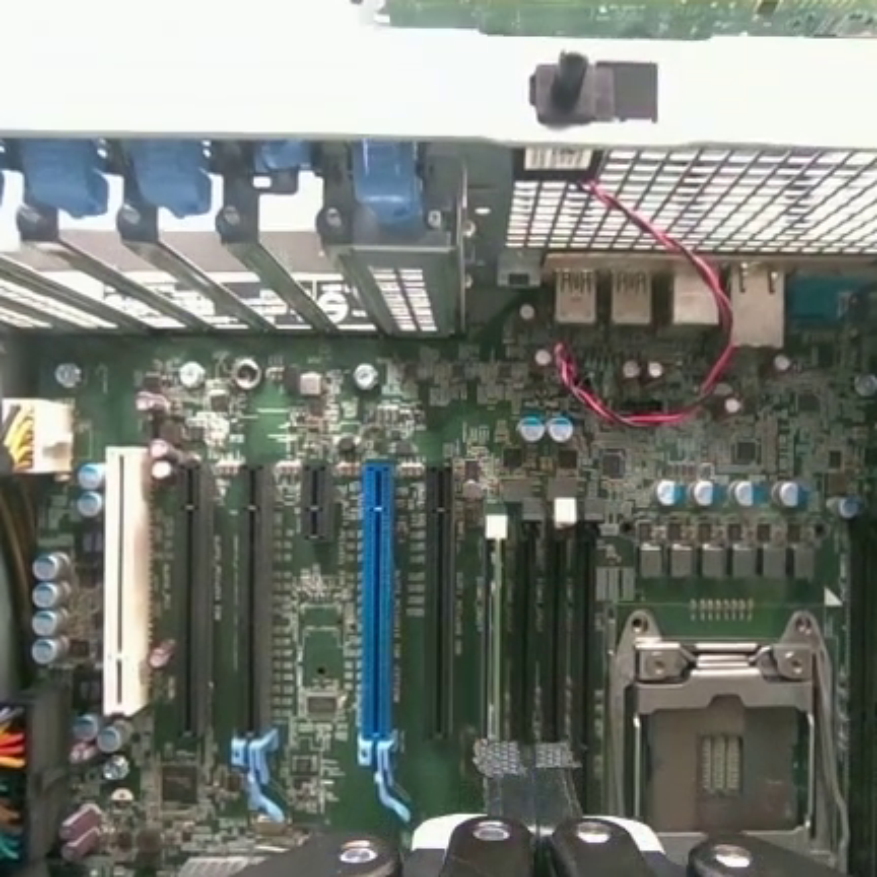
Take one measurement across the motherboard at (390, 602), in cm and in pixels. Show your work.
Actual size: about 27.7 cm
Edge pixels: (34, 631), (849, 565)
Size in pixels = sqrt((849 - 34)^2 + (631 - 565)^2) = 818 px
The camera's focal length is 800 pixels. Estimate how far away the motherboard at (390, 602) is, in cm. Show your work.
Depth = focal length * actual size / size in pixels = 800 * 27.7 / 818 = 27.1 cm
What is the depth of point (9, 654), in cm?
26.7
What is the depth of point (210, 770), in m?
0.271
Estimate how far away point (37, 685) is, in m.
0.263
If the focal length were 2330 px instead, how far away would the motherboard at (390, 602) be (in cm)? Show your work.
Depth = focal length * actual size / size in pixels = 2330 * 27.7 / 818 = 78.9 cm
